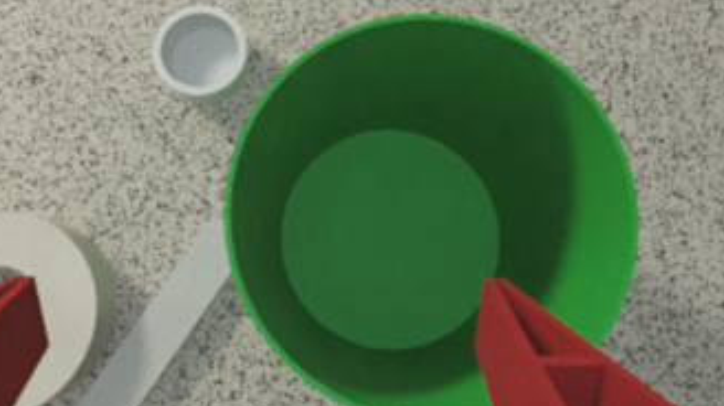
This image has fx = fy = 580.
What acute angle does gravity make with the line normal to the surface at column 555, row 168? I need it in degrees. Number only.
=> 90
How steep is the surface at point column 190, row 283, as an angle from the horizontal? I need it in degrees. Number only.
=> 0
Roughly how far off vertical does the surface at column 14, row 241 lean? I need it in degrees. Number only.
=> 90
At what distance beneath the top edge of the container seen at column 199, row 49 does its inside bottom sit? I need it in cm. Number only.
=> 1.2
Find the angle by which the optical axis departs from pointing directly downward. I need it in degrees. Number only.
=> 7
